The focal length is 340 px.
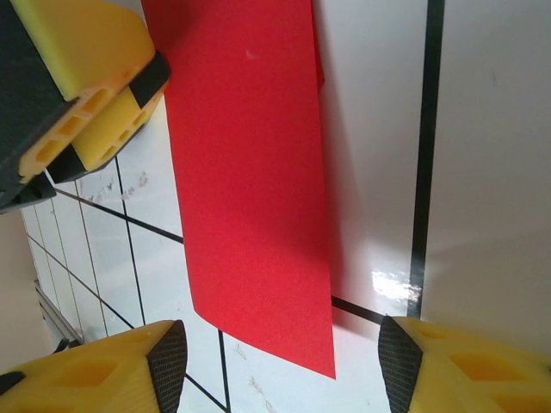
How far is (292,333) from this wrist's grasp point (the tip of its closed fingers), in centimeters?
4.6

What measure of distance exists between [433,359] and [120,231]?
0.232m

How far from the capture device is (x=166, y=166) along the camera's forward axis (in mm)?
180

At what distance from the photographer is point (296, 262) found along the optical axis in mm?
126

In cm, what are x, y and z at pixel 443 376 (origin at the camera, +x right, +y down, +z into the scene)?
(3.0, 3.0, 6.0)

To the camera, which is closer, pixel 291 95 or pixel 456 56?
pixel 456 56

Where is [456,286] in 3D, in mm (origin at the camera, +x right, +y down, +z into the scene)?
(48, 20, 89)

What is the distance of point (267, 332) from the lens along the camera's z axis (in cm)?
14.8

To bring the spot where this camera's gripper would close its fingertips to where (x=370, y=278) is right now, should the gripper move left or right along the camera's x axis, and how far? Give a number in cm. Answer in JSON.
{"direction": "right", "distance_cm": 2.8}

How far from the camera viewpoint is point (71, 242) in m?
0.355

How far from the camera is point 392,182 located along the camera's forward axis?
0.095 meters

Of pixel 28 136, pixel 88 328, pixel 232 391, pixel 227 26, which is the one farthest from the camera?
pixel 88 328

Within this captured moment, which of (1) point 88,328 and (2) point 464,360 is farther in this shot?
(1) point 88,328

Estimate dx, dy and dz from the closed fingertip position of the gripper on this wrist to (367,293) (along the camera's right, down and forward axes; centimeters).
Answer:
(2.8, -0.7, 1.7)

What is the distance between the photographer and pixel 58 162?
0.158 metres

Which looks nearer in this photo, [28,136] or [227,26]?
[28,136]

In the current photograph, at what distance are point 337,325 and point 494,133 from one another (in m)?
0.079

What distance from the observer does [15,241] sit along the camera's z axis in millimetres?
551

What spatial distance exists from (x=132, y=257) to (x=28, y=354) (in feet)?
1.821

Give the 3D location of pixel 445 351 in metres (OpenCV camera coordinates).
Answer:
(0.035, 0.029, 0.070)

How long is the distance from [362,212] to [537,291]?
0.153ft

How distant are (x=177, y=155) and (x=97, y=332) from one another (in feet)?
0.977

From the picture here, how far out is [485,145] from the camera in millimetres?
77

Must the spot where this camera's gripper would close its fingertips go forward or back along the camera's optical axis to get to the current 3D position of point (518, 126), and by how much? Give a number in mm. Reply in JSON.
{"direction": "back", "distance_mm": 21}

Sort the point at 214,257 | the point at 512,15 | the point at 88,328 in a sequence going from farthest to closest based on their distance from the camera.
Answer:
the point at 88,328 → the point at 214,257 → the point at 512,15

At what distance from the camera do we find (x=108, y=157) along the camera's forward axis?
0.166m

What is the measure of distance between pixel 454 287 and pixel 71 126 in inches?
4.93
